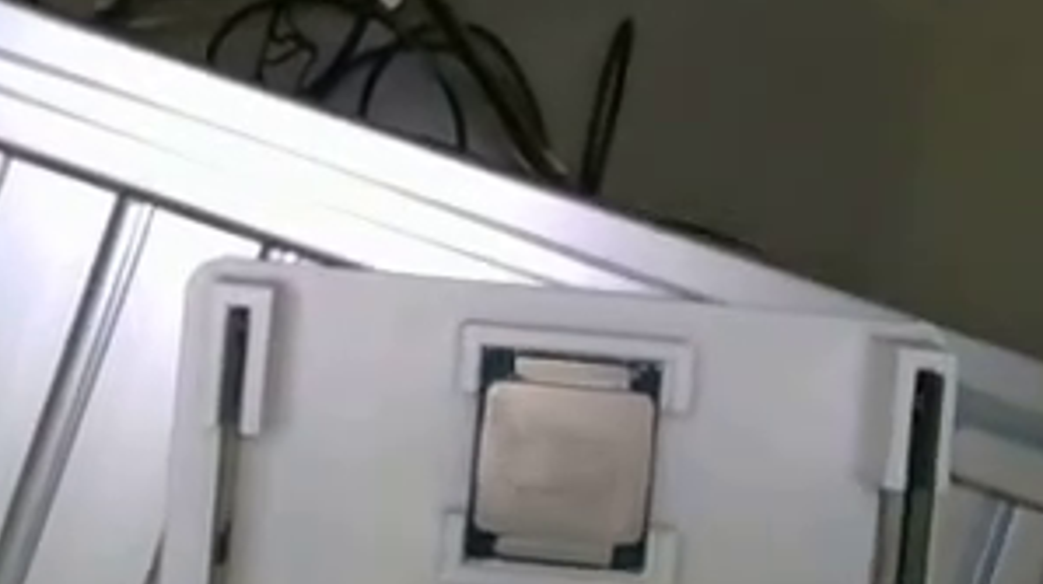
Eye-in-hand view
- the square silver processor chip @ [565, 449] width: 0.043 meters
